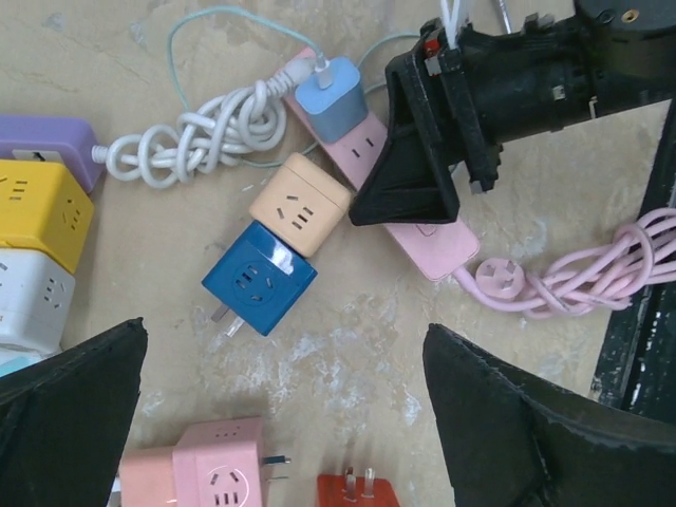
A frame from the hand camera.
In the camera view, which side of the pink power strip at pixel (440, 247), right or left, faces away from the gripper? Right.
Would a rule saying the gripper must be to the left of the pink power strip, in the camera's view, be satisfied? Yes.
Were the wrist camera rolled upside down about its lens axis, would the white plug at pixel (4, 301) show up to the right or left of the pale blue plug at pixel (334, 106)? Right.
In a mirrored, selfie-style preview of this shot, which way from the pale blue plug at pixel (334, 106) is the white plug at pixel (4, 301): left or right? Right.
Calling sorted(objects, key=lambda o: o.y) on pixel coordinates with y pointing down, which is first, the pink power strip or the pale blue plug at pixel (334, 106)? The pale blue plug.
